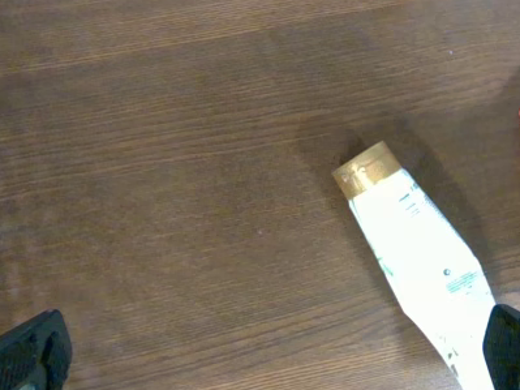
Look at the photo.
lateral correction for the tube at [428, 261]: right
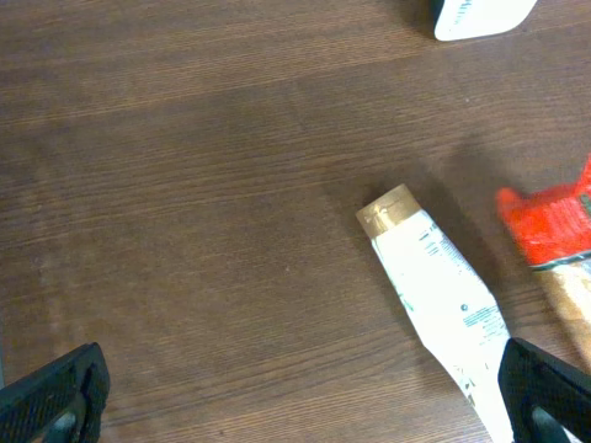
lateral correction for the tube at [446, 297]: right
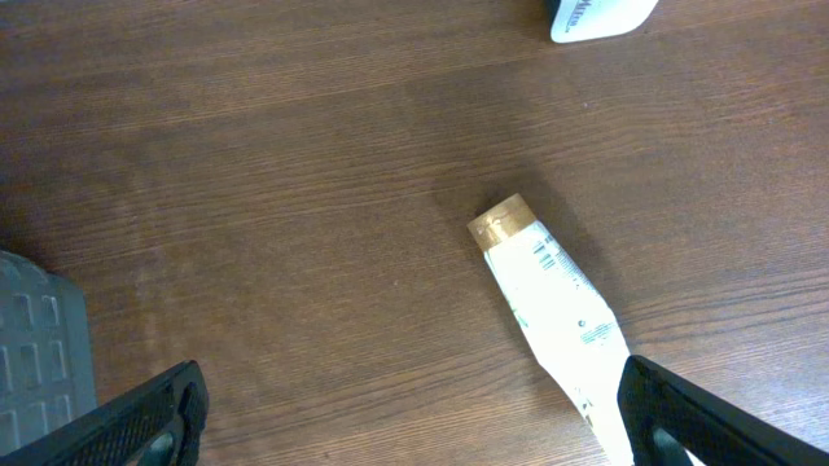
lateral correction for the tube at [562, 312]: right
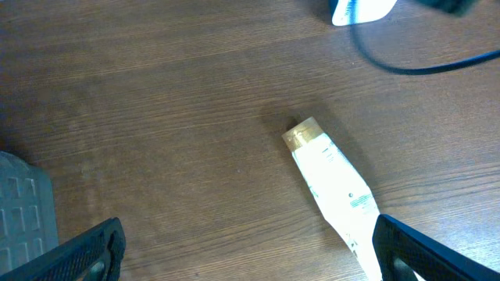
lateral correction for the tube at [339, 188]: right
